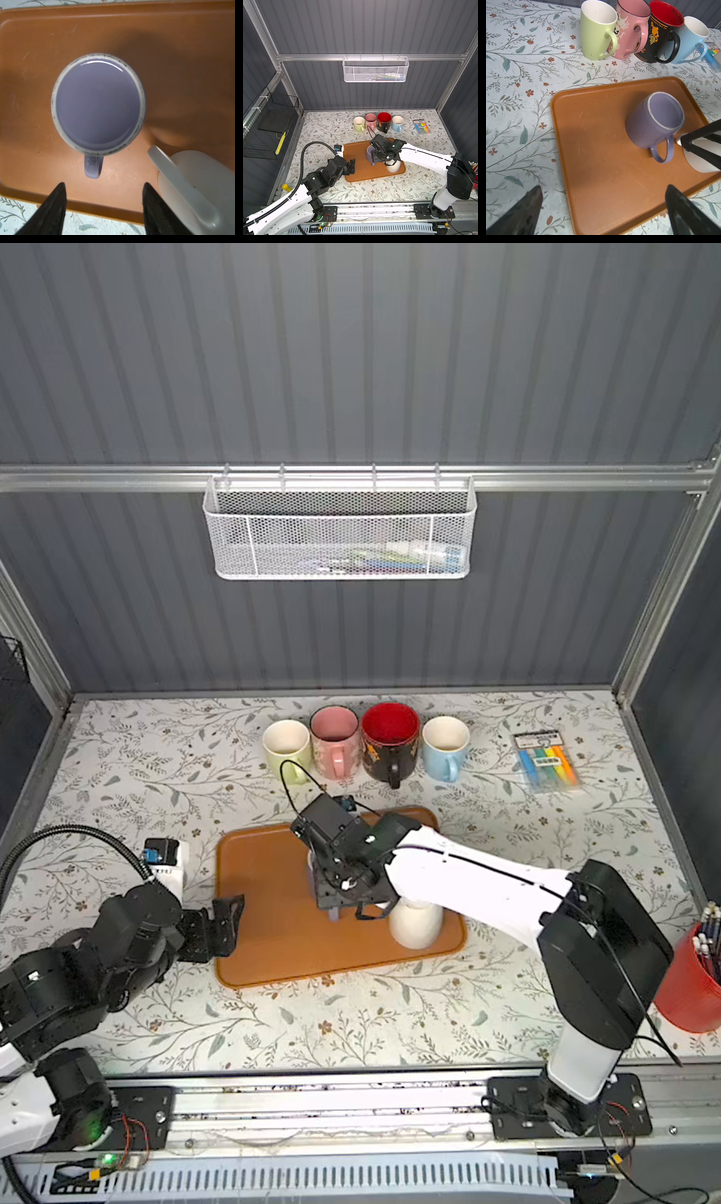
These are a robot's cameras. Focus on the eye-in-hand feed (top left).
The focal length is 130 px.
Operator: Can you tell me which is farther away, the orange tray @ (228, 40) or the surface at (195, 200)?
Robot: The orange tray @ (228, 40).
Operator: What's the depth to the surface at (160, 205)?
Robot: Roughly 73 mm.
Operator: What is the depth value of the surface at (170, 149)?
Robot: Roughly 185 mm.
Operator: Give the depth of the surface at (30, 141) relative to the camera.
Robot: Roughly 195 mm.
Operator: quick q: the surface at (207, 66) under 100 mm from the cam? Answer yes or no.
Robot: No.
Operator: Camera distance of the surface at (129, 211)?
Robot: Roughly 195 mm.
